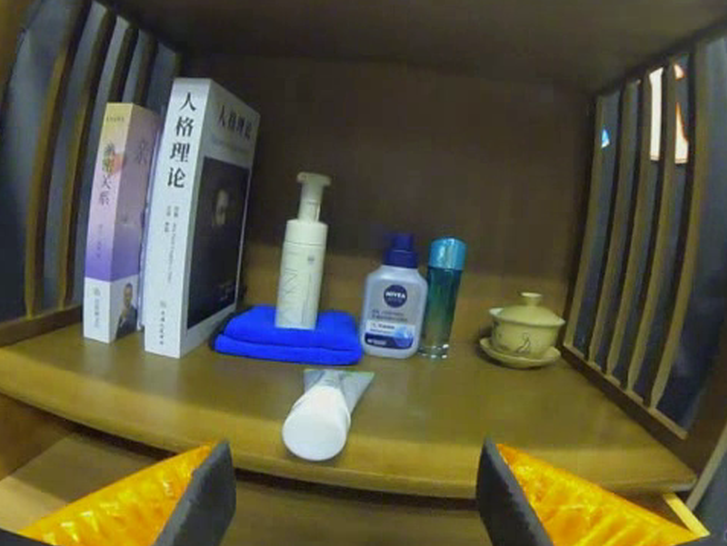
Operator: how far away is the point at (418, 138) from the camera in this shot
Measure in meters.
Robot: About 0.570 meters from the camera.
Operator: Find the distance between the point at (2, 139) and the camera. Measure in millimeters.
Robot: Depth: 776 millimeters.
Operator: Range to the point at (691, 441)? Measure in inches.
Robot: 10.3 inches, roughly.
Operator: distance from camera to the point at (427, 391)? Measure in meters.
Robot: Somewhere near 0.399 meters.
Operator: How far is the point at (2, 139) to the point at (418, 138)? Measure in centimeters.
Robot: I'd say 82.7 centimeters.
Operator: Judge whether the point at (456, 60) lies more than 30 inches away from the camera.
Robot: No.
